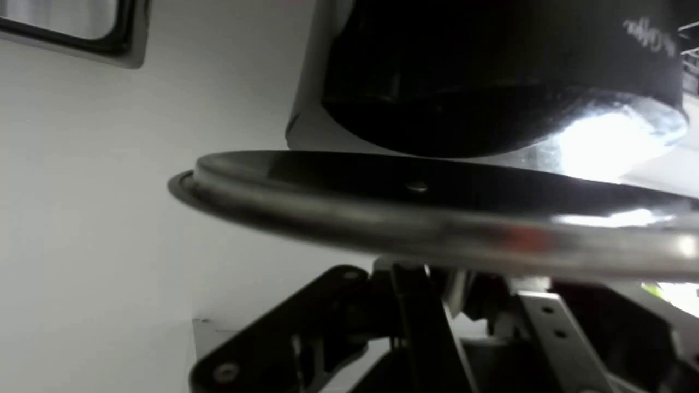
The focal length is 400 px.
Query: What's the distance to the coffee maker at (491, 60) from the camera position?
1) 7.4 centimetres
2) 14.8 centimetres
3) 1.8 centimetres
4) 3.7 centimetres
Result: 2
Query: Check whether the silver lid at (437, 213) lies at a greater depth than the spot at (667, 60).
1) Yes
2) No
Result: 2
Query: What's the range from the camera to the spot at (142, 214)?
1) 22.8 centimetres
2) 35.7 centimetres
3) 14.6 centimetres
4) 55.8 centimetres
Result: 2
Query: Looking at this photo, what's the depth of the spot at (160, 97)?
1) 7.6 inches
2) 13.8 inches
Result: 2
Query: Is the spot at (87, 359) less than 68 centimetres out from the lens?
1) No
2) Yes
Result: 2
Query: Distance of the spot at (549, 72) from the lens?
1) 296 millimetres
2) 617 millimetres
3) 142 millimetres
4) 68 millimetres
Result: 3
